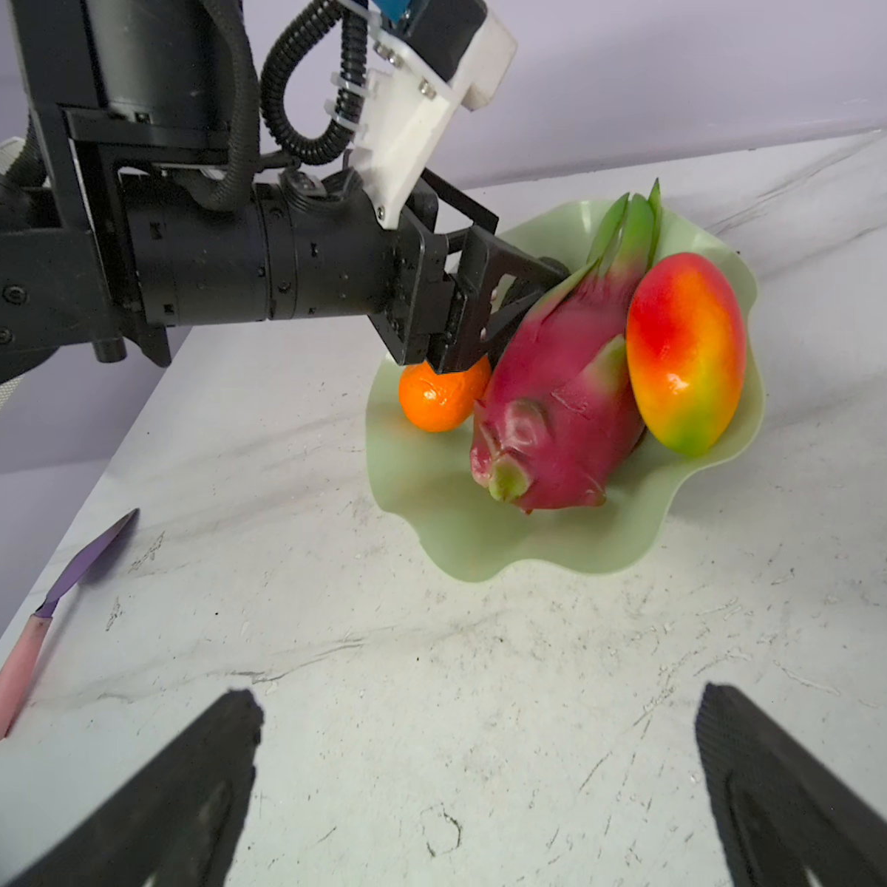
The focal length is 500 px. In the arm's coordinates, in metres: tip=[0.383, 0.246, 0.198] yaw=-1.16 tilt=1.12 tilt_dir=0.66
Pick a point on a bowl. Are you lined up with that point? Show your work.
Bowl: at (538, 545)
Spot straight below the gripper: (647, 754)
Offset right in the picture ≈ -0.025 m
Offset up in the picture ≈ 0.080 m
Picture right, in the arm's axes = (cos(yaw), sin(yaw)) = (cos(-1.16), sin(-1.16)) = (0.399, -0.917)
Picture up, in the arm's axes = (-sin(yaw), cos(yaw)) = (0.917, 0.399)
Move = offset right × picture right + offset up × picture up = -0.025 × (0.399, -0.917) + 0.080 × (0.917, 0.399) = (0.063, 0.055) m
Goal = tip + move = (0.383, 0.246) + (0.063, 0.055) = (0.446, 0.301) m
Distance to move = √(0.063² + 0.055²) = 0.084 m
Lined up (within 0.02 m)? 0.084 ≥ 0.02, so no
